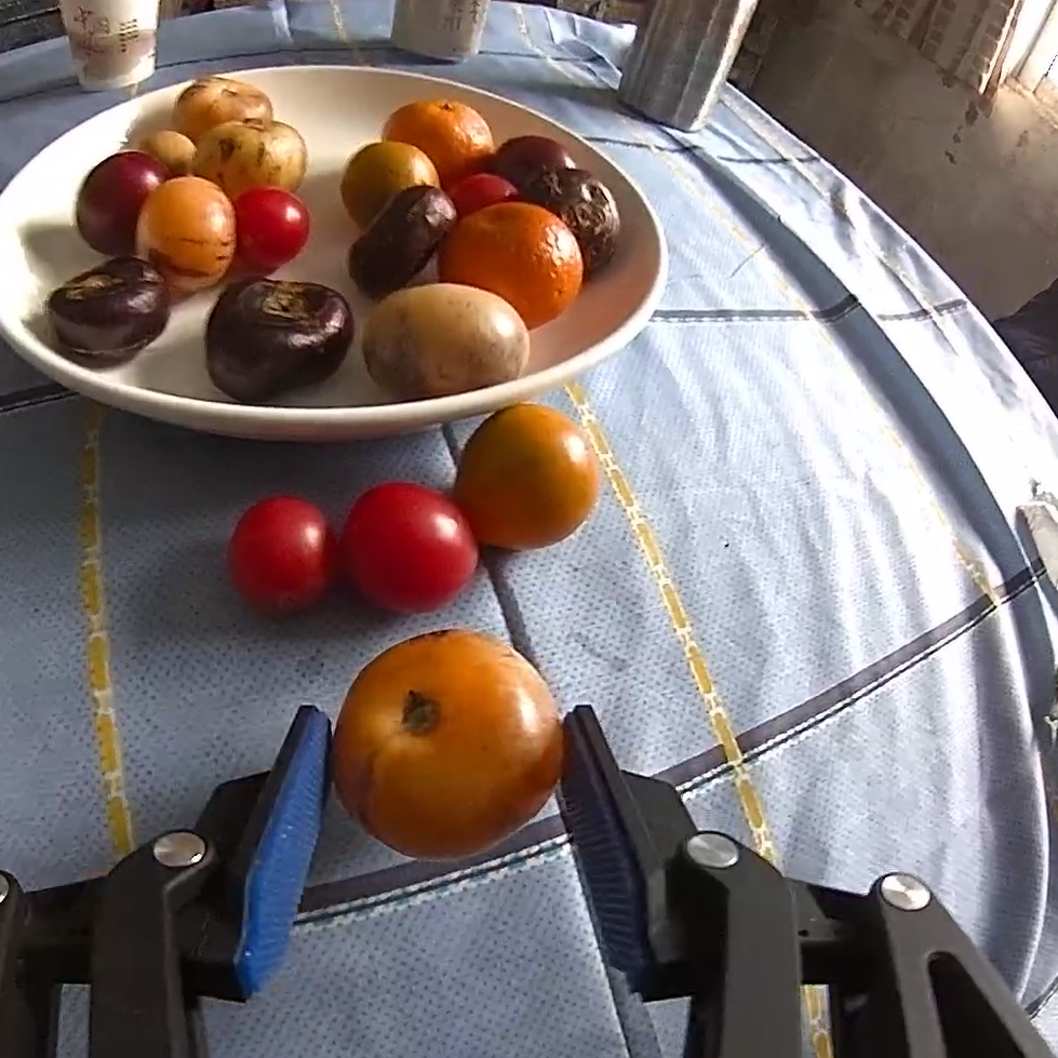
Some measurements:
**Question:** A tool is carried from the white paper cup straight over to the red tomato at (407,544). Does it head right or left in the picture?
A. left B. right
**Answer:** B. right

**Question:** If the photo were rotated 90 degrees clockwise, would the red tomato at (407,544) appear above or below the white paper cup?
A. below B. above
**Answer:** A. below

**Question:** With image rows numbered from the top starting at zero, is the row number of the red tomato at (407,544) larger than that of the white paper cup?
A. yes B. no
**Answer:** A. yes

